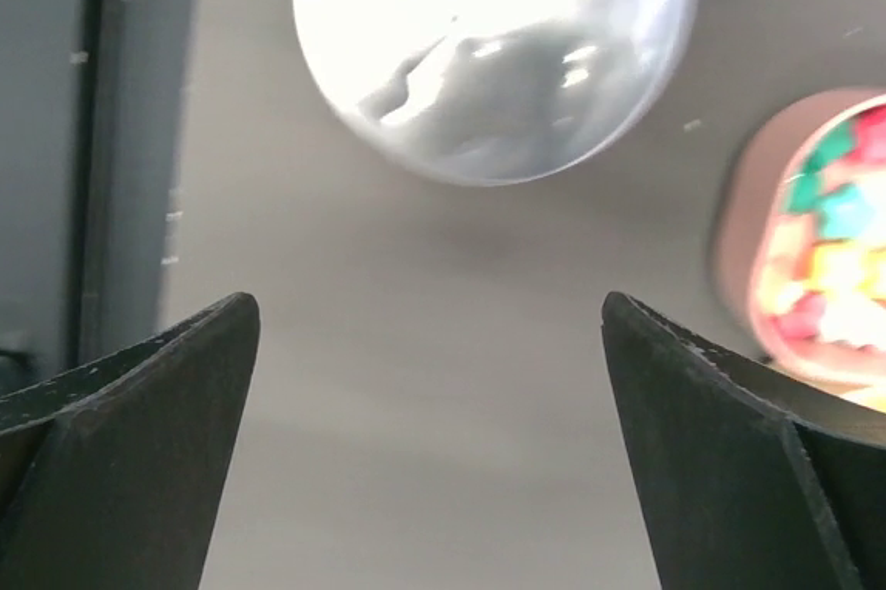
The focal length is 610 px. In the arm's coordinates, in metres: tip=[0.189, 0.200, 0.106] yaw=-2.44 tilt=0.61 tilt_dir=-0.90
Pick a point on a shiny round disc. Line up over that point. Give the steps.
Shiny round disc: pixel (491, 28)
Going straight down, the gripper lands at: (427, 212)
Offset right in the picture ~ 0.013 m
Offset up in the picture ~ 0.065 m
Picture right, in the arm's axes = (cos(yaw), sin(yaw)) = (cos(-2.44), sin(-2.44)) = (-0.764, -0.645)
Picture up, in the arm's axes = (-sin(yaw), cos(yaw)) = (0.645, -0.764)
Move = offset right * picture right + offset up * picture up = 0.013 * (-0.764, -0.645) + 0.065 * (0.645, -0.764) = (0.032, -0.058) m
Goal = tip + move = (0.189, 0.200) + (0.032, -0.058) = (0.221, 0.142) m
Length of the move = sqrt(0.032**2 + (-0.058)**2) = 0.066 m
Lined up before moving (within 0.02 m)? 0.066 >= 0.02, so no
